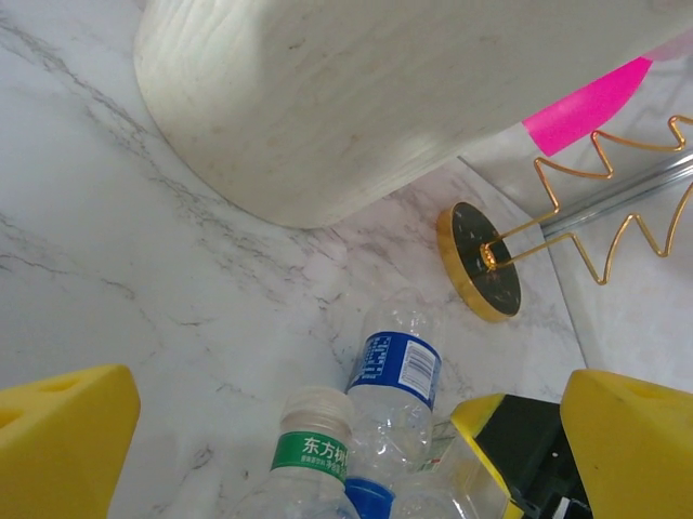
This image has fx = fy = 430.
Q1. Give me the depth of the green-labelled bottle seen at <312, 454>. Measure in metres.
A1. Roughly 0.214 metres.

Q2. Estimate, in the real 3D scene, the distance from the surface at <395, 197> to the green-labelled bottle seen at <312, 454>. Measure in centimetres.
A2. Roughly 30.7 centimetres.

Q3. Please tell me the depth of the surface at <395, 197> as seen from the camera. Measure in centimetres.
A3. Roughly 46.2 centimetres.

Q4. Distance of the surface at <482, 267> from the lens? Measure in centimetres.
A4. Roughly 49.7 centimetres.

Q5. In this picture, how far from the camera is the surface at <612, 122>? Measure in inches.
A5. Roughly 24.3 inches.

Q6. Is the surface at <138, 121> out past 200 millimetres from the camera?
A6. Yes.

